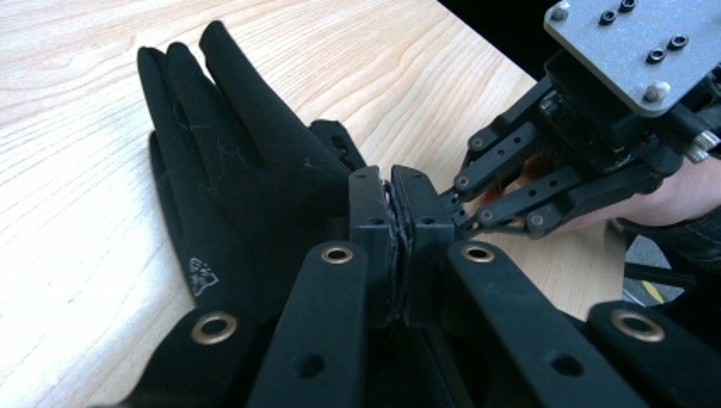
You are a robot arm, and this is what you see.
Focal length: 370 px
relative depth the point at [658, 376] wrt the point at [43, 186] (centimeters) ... -10.8
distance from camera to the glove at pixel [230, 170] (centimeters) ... 17.3
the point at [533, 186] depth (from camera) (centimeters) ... 17.3
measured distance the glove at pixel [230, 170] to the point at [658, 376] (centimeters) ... 16.4
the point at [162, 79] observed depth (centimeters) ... 18.8
